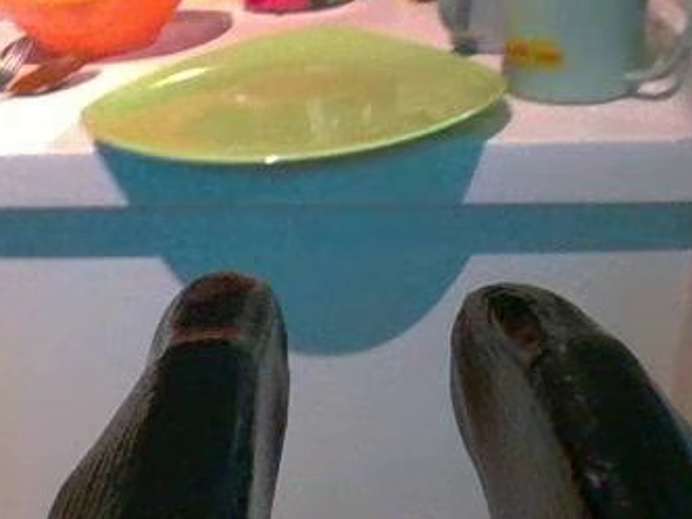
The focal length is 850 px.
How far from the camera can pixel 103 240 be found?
0.502 metres

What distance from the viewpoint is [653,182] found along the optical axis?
424 mm

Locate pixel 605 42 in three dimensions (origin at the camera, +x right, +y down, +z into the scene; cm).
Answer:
(13.7, -11.5, 44.9)

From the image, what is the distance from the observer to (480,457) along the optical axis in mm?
96

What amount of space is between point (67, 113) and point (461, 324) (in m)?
0.477

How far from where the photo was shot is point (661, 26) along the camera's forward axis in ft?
1.633

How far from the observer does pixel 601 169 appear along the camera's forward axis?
1.395 feet

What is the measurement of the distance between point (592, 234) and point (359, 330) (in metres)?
0.146

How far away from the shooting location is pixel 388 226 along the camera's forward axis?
47.0 centimetres

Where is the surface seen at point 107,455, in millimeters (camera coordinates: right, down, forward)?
(-19, 16, 67)

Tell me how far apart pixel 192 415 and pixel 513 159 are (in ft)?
1.244

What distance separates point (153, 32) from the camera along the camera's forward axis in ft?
2.129

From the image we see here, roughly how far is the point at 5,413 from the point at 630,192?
1.434ft

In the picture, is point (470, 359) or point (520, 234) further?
point (520, 234)

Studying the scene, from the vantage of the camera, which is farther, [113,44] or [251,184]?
[113,44]

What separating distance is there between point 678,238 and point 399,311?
157mm

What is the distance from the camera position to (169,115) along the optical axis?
1.554ft

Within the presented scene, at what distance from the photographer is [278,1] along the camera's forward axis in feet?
2.377

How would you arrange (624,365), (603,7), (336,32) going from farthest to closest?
(336,32) > (603,7) > (624,365)

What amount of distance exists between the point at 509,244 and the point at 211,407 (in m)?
0.411

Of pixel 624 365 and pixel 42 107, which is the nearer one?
pixel 624 365

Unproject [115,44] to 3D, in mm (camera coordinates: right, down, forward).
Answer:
(-175, -163, 630)

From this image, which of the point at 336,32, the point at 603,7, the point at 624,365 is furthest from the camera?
the point at 336,32
